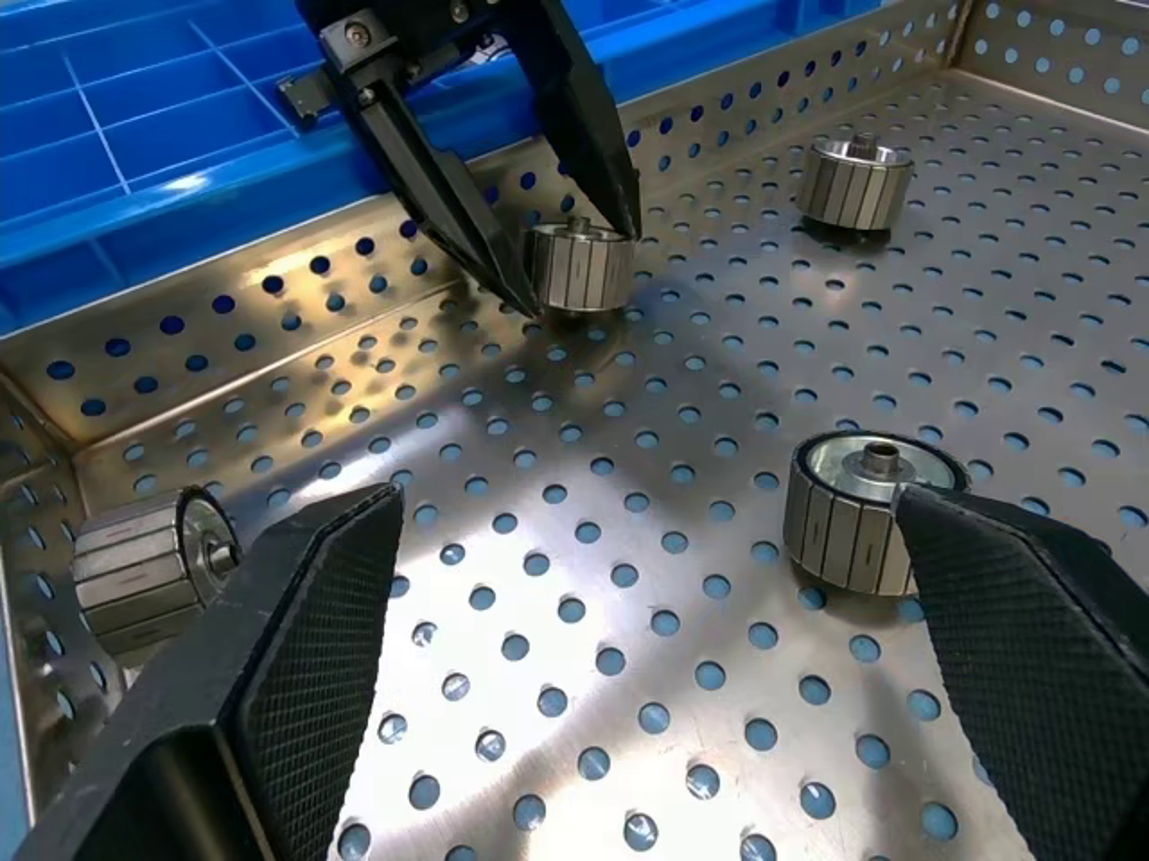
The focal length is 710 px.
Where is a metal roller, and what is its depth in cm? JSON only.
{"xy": [839, 533], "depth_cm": 14.4}
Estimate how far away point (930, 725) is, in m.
0.140
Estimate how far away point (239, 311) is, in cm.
21.5
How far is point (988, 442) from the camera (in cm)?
18.6
